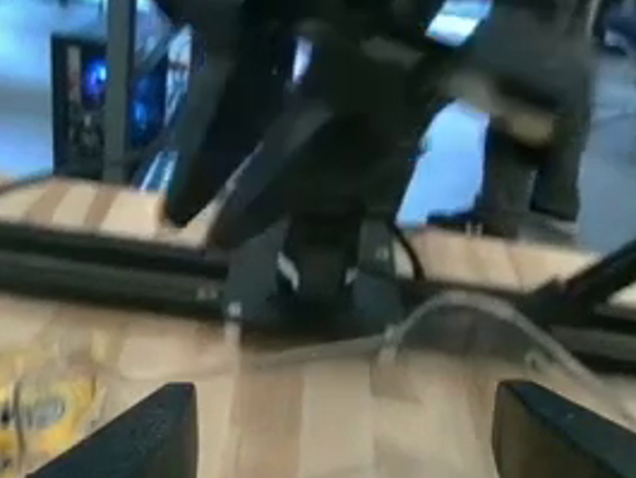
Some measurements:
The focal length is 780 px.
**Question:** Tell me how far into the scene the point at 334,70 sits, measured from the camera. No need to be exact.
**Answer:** around 241 mm

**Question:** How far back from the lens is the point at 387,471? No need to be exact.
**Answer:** around 441 mm

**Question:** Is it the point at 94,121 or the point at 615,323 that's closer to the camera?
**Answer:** the point at 615,323

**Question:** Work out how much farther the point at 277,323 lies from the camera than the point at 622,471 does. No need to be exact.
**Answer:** around 443 mm

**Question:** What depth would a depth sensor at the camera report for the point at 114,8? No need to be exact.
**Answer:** around 1747 mm

